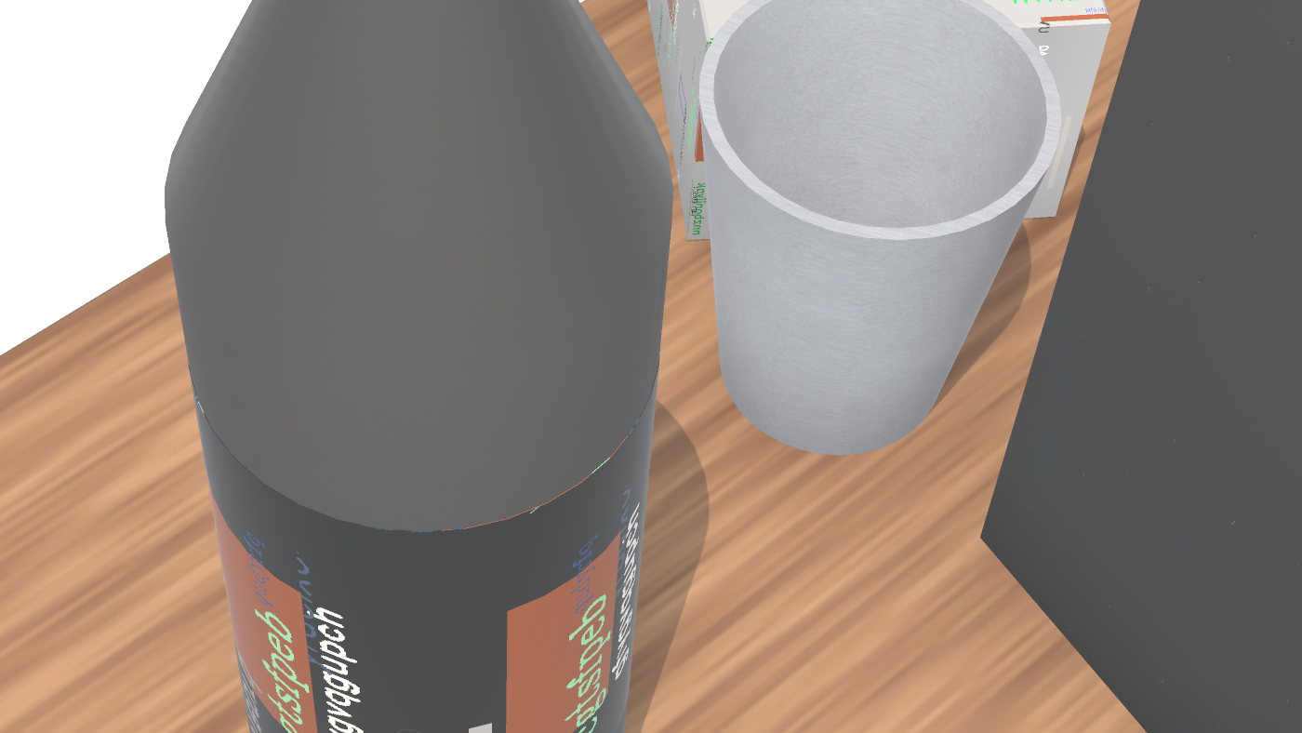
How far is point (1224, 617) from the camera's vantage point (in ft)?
1.60

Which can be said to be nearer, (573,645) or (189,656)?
(573,645)

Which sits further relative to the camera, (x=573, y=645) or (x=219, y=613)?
(x=219, y=613)

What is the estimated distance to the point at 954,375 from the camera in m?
0.59

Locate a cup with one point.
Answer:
(872, 155)

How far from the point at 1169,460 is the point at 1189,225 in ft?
0.19

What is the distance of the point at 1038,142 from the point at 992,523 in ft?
0.29

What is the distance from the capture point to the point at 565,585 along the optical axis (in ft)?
1.34

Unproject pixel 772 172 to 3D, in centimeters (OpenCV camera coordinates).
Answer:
(2.8, -4.4, 56.8)

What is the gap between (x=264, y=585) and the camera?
0.41 meters

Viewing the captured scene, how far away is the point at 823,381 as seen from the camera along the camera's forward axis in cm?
54.5

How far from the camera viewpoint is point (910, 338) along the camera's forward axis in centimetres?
52.9

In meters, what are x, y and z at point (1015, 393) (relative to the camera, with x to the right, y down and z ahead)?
(0.086, 0.006, 0.587)

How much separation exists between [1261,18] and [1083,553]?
15.8cm

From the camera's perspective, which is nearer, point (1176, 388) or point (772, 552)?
point (1176, 388)

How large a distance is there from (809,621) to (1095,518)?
0.231 ft

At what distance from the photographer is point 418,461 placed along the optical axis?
14.34 inches

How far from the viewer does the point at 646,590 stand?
0.55 metres
